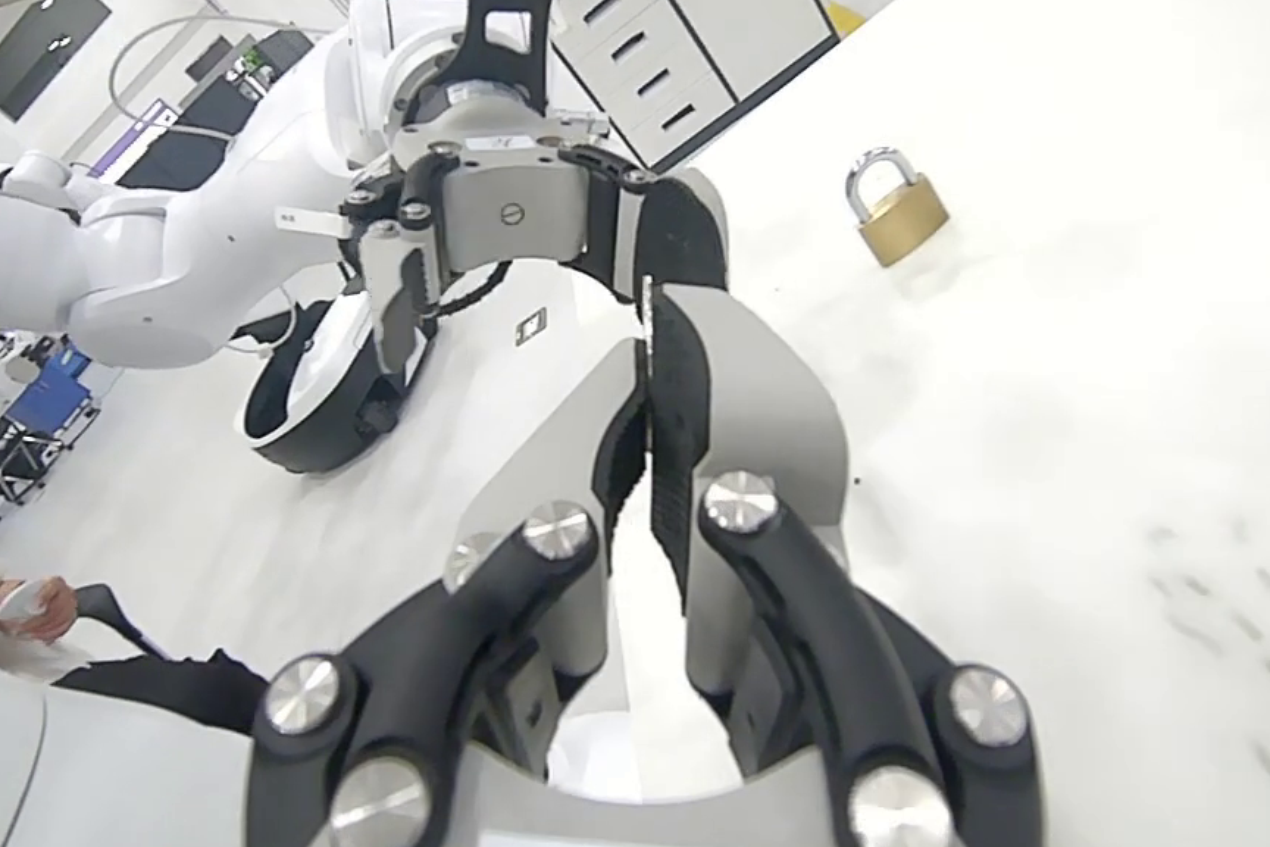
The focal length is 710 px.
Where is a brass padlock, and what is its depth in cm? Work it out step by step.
Pixel: (910, 212)
Edge pixels: (860, 221), (926, 178)
Apparent span = sqrt((926 - 860)^2 + (221 - 178)^2) = 79 px
Actual span: about 3.9 cm
Distance from the camera = focal length * actual span / apparent span = 710 * 3.9 / 79 = 35.1 cm
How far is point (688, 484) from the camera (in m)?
0.102
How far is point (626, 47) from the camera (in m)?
2.110
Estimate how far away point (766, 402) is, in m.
0.094
